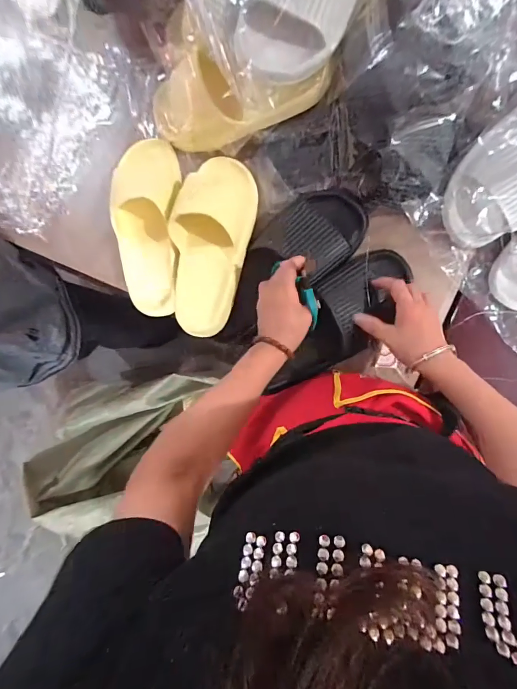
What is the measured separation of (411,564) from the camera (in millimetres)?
160

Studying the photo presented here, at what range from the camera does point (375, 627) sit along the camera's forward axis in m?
0.145

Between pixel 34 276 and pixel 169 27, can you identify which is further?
pixel 34 276

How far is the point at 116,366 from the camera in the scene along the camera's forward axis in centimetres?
139.8

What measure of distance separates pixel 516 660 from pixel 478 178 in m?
0.462

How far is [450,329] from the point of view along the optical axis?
505 millimetres

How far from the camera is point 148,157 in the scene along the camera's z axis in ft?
1.765

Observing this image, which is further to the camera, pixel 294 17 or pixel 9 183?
pixel 9 183

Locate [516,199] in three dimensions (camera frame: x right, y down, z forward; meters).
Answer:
(0.296, -0.165, 0.419)

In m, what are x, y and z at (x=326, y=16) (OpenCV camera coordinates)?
(0.068, -0.324, 0.374)

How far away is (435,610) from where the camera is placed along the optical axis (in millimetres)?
152

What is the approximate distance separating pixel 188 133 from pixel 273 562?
52.5cm

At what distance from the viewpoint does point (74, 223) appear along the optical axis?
22.58 inches

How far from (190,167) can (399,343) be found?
15.38 inches

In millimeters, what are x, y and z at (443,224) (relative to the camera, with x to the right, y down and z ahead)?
(241, -155, 479)

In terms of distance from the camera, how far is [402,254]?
50.8 cm

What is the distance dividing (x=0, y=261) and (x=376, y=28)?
575 mm

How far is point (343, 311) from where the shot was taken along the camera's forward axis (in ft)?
1.535

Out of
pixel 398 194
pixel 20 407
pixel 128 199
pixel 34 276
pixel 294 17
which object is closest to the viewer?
pixel 294 17

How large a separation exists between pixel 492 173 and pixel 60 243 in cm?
59.2

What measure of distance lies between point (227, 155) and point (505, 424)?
0.476 meters

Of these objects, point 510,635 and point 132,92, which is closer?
point 510,635

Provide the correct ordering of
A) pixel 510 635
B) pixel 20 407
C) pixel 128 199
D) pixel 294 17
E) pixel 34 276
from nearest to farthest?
pixel 510 635
pixel 294 17
pixel 128 199
pixel 34 276
pixel 20 407
